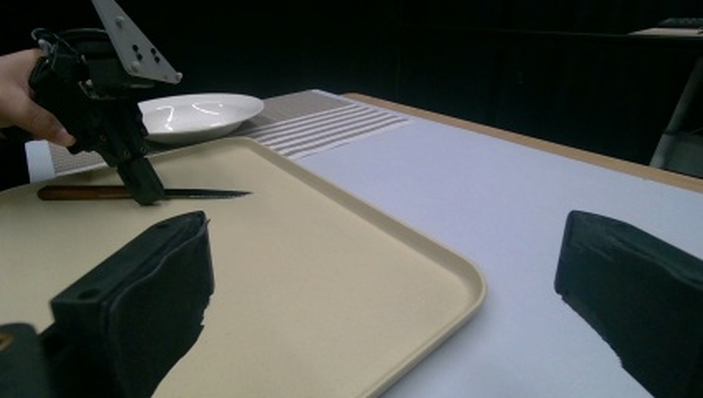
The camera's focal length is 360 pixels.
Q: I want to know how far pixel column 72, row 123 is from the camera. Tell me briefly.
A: It's 0.288 meters away.
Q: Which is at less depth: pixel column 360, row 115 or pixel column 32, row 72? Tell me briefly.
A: Pixel column 32, row 72 is the nearer one.
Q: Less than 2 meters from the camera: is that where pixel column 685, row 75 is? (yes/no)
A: yes
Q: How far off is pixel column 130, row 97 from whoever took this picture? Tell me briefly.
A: 0.324 meters.
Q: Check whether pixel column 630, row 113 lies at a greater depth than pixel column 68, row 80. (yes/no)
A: yes
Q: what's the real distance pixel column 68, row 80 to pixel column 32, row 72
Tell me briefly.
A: Best guess: 0.029 meters.
